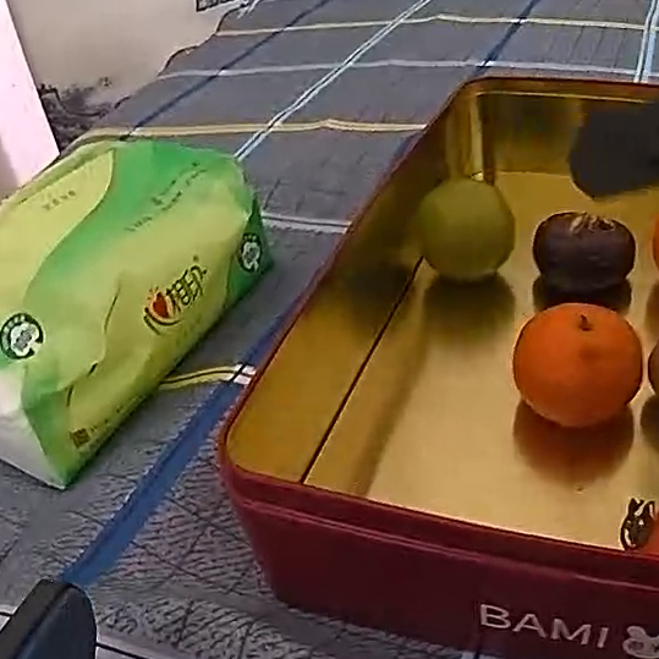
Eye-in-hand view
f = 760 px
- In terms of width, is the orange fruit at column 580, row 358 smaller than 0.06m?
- yes
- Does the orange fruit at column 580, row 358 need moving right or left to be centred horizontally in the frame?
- left
